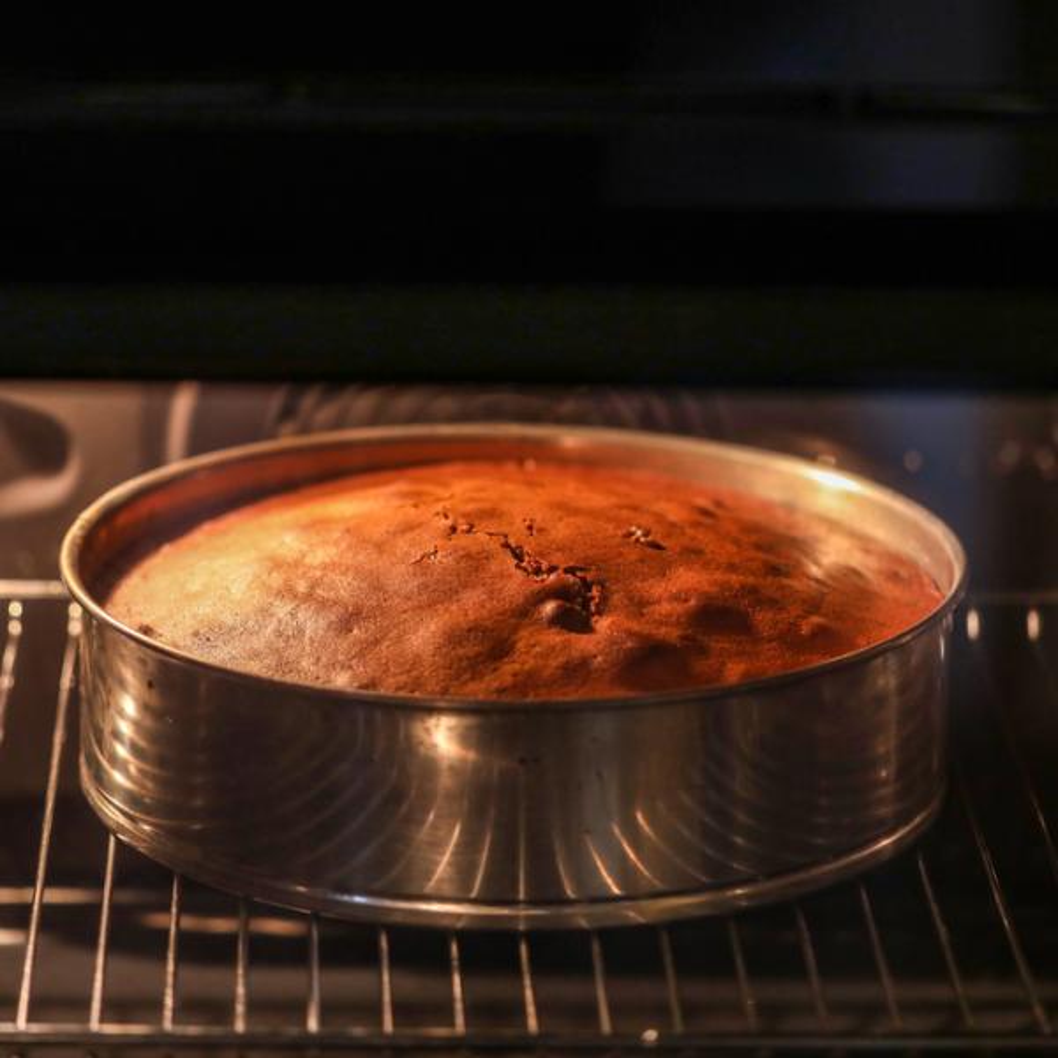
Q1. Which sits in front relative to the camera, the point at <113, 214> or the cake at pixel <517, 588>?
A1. the point at <113, 214>

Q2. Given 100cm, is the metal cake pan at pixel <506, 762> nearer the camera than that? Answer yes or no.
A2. yes

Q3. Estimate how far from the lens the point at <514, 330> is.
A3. 58cm

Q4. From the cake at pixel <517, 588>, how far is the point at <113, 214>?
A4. 20cm

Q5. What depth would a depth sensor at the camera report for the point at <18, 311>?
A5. 58cm

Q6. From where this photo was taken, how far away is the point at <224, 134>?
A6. 59cm

